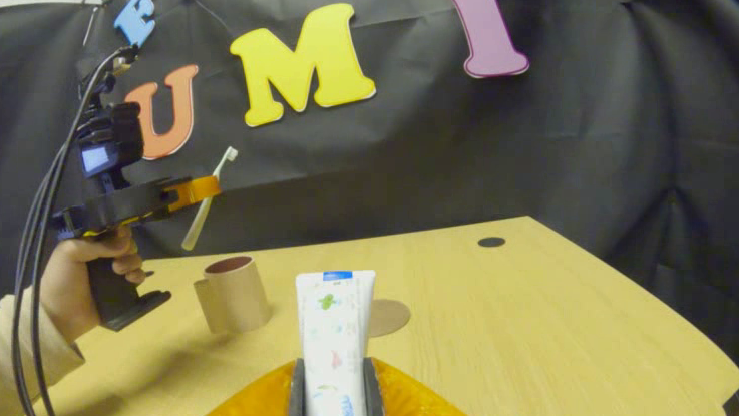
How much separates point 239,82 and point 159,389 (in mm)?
821

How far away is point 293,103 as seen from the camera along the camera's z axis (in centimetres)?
75.1

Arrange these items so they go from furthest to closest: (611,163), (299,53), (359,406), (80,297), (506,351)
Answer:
(299,53), (611,163), (506,351), (80,297), (359,406)

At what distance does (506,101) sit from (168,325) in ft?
2.638

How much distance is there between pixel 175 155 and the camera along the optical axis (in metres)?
0.834

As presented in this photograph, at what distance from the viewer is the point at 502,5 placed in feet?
1.796

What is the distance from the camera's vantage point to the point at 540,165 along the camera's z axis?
64.9cm

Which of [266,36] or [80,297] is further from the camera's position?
[266,36]

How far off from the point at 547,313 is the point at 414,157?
49.7 cm

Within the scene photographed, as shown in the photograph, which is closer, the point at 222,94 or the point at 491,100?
the point at 491,100

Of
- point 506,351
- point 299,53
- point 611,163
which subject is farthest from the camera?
point 299,53

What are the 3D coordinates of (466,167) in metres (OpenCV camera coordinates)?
(0.219, -0.103, 0.699)

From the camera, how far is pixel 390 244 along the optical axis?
0.691 metres

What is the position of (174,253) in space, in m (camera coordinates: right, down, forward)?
(-0.613, 0.158, 0.884)

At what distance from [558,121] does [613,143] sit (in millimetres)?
152

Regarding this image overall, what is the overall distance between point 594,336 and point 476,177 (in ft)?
1.675

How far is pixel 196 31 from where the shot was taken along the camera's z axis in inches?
30.28

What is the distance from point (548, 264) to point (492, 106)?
0.404 metres

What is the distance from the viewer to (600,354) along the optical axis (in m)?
0.209

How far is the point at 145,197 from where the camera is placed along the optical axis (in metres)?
0.190

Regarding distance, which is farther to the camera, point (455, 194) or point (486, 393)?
point (455, 194)

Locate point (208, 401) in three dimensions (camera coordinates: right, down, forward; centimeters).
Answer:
(-15.2, 21.1, 22.9)

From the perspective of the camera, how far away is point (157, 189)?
0.661ft
